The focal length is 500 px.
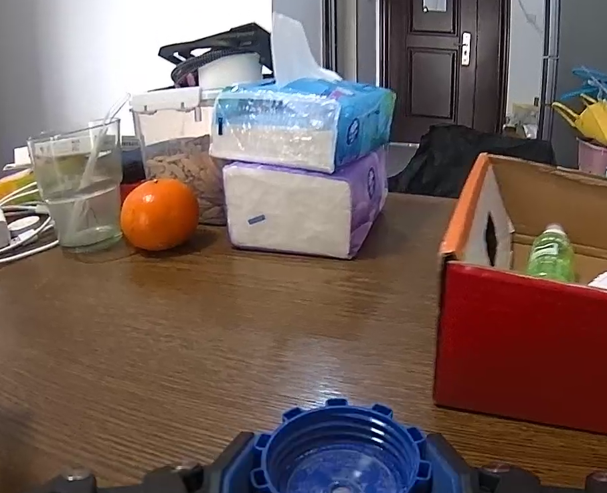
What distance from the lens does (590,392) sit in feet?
0.573

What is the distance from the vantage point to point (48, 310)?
320 millimetres

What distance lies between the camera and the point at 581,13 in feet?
7.592

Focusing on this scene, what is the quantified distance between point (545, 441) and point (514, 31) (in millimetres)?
4657

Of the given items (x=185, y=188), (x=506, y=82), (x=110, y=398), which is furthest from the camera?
(x=506, y=82)

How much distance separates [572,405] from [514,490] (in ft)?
0.420

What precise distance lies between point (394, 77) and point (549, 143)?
132.28 inches

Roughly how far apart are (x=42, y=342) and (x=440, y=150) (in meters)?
1.566

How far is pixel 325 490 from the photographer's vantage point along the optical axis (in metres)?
0.123

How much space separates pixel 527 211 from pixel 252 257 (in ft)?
0.729

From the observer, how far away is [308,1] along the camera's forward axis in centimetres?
296.8

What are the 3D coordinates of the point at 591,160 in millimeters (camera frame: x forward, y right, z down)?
(2271, 1477, -506)

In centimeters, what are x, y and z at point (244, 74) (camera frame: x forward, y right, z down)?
(43.1, -5.4, -15.7)

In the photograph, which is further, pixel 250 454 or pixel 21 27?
pixel 21 27

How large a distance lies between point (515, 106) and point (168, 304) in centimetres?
452.6

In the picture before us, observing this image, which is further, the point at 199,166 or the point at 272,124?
the point at 199,166

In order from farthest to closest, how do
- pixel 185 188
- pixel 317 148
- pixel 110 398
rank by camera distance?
pixel 185 188
pixel 317 148
pixel 110 398

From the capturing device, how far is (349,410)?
0.136 metres

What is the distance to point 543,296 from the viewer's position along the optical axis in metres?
0.168

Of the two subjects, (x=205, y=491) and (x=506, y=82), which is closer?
(x=205, y=491)

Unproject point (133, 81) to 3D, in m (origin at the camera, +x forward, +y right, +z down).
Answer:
(2.921, -1.075, -1.069)

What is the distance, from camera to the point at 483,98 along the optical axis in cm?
428.6

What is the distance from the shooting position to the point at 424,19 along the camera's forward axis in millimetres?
4234
